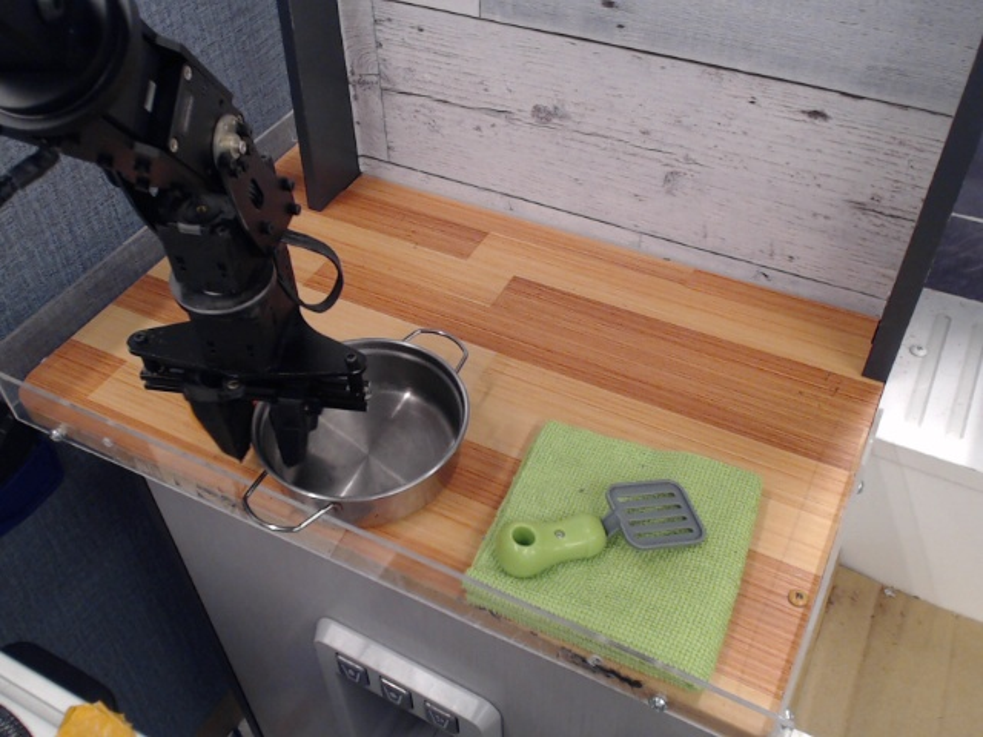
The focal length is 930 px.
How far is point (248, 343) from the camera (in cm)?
37.4
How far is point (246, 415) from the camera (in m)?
0.442
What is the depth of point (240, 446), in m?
0.438
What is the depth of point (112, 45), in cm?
23.3
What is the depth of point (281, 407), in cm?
39.9
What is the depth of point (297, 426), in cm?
40.7
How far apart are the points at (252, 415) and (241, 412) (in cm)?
1.5
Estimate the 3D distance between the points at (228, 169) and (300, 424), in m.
0.134
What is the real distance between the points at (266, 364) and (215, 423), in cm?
4.9
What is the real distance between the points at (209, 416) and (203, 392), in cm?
1.5
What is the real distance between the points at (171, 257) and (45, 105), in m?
0.116
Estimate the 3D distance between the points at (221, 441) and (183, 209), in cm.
13.0
